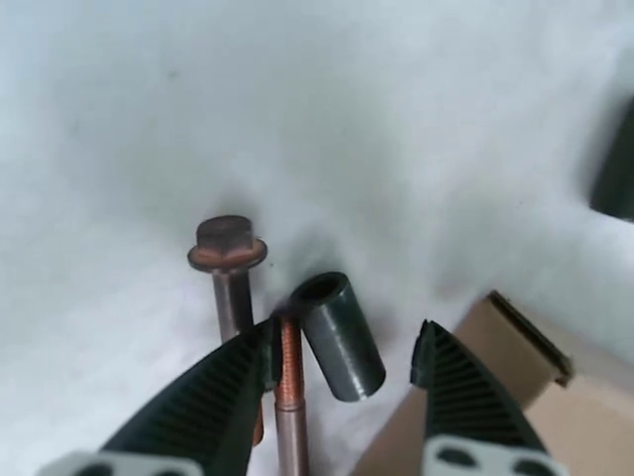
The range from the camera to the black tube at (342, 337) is 13.6cm.
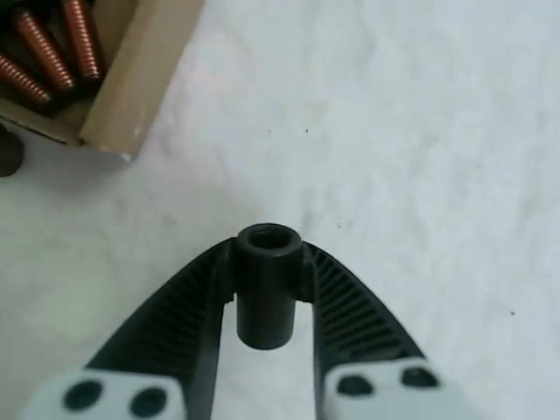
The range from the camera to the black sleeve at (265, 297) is 12.2cm.
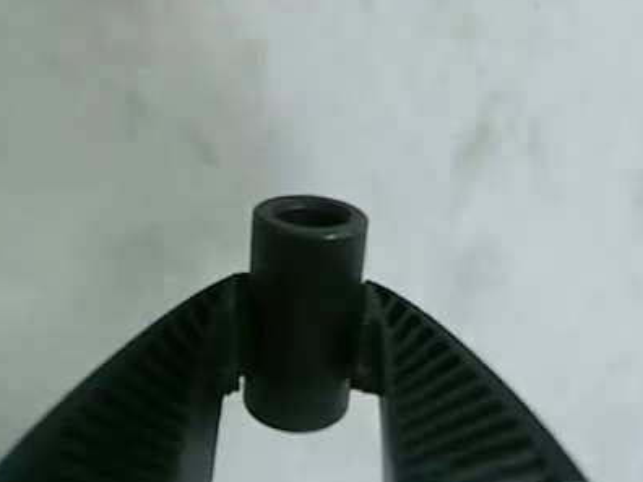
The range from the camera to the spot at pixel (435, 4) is 18.1cm.
